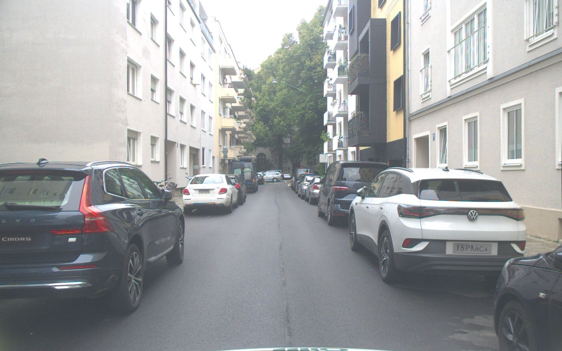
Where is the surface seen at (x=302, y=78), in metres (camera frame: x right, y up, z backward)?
(1.94, 10.10, -53.38)

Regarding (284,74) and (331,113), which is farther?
(284,74)

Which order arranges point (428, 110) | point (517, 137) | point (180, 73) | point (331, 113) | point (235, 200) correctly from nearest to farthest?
1. point (517, 137)
2. point (428, 110)
3. point (235, 200)
4. point (180, 73)
5. point (331, 113)

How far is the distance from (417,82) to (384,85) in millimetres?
5020

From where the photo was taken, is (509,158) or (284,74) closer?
(509,158)

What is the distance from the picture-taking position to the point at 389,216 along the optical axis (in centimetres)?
670

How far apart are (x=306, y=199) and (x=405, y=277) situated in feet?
71.0

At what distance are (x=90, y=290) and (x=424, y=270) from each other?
3.94 meters

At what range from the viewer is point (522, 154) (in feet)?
37.6

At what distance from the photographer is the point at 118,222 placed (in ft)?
15.4

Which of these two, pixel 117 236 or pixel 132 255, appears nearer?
pixel 117 236

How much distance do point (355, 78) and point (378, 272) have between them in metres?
19.4

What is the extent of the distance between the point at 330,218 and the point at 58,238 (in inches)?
416

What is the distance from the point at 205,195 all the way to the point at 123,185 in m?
12.0

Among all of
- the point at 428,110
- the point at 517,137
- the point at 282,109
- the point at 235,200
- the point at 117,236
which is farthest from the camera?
the point at 282,109

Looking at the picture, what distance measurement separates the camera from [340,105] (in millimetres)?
41844

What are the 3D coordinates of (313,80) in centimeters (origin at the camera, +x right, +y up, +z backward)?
(343, 1067, -5726)

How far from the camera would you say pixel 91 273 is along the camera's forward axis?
4.51m

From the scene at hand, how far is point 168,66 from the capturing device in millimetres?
26039

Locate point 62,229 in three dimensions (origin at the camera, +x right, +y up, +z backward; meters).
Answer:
(-2.07, -0.50, -4.39)

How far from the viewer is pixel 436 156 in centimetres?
1718

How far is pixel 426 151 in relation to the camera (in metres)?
19.6

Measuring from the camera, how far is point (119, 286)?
15.9 ft
